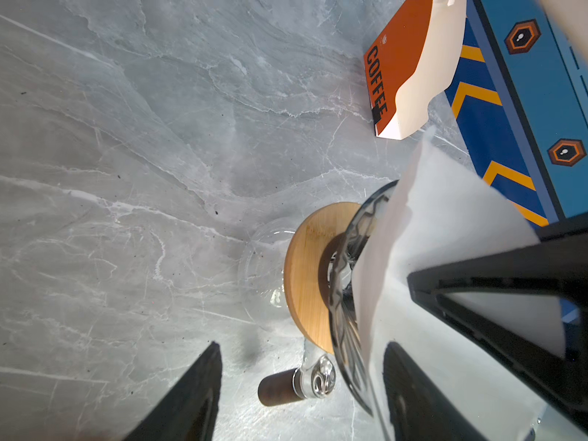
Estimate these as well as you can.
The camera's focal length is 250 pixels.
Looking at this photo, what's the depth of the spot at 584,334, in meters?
0.073 m
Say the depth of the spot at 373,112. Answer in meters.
0.366 m
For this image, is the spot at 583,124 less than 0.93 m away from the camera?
Yes
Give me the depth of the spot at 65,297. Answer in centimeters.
20.8 cm
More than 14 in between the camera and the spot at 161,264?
No
